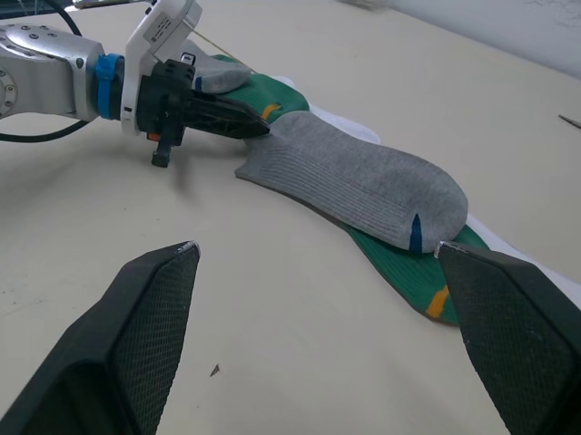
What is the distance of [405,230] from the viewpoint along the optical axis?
0.242 metres

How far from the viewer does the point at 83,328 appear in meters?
0.061

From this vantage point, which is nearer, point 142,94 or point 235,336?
point 235,336

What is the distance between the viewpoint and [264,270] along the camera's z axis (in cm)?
23.3

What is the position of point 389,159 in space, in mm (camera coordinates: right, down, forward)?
(76, -43, 271)

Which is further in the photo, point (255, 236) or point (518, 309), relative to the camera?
point (255, 236)

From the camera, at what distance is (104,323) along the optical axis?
0.202ft

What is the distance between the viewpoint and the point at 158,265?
77 millimetres

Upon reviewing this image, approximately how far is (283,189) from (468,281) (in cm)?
20.7

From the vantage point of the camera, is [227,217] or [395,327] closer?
[395,327]

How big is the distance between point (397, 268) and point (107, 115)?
24.9 cm

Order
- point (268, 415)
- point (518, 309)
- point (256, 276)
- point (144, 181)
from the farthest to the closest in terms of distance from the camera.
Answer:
1. point (144, 181)
2. point (256, 276)
3. point (268, 415)
4. point (518, 309)

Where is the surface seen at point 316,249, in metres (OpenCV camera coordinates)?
(0.018, 0.024, 0.249)

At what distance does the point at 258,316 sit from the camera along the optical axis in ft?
0.682

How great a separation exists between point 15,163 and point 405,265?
32.1 cm

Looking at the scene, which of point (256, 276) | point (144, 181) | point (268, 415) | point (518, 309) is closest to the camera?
point (518, 309)

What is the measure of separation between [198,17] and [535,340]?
11.12 inches

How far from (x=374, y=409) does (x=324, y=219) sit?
0.134 metres

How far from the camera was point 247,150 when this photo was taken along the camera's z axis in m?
0.325

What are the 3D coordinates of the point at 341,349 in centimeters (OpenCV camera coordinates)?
(2.9, 7.5, 19.8)

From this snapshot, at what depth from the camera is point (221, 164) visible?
0.309m

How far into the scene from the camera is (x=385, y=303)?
0.222 meters
